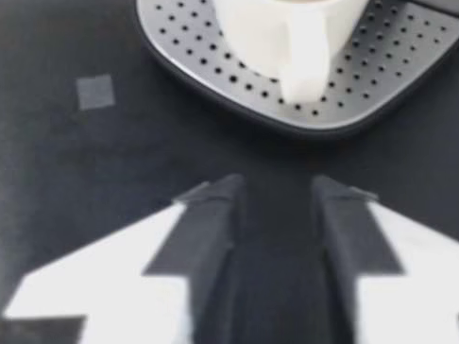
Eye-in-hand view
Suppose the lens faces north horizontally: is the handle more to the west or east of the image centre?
East.
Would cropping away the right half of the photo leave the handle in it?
No.
